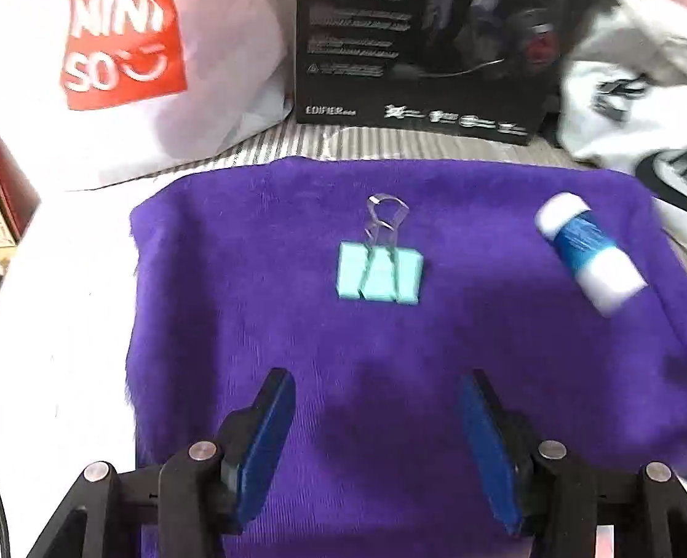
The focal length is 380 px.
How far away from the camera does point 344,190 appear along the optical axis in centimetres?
21.6

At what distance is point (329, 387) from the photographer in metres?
0.172

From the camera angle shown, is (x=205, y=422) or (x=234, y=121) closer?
(x=205, y=422)

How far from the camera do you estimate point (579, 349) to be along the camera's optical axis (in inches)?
7.23

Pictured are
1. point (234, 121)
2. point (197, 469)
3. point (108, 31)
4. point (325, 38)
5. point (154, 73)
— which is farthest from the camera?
point (234, 121)

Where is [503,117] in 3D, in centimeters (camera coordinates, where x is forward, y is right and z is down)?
(27.8, 13.3, -13.7)

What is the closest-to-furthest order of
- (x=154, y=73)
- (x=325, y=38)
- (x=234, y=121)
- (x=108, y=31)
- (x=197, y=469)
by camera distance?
(x=197, y=469) → (x=108, y=31) → (x=154, y=73) → (x=325, y=38) → (x=234, y=121)

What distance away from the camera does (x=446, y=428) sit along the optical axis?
0.162 m

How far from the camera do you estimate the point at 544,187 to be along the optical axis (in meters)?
0.223

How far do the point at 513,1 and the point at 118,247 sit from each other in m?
0.318

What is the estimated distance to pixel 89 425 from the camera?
0.157 metres

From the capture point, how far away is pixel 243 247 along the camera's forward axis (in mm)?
209

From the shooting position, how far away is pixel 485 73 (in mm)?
244

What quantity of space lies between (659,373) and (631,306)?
0.170ft

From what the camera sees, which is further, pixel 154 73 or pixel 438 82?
pixel 438 82

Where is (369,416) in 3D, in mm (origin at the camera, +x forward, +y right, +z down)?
(165, 11, 63)

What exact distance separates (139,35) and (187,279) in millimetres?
134

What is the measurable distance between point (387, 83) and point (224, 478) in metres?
0.275

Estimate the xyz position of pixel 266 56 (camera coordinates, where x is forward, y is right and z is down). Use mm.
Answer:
(231, -58, -157)

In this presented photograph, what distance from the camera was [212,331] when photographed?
18.4cm

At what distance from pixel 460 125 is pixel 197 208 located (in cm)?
21.9

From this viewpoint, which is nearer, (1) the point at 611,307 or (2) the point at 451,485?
(2) the point at 451,485

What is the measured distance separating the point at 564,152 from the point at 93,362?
1.355 feet
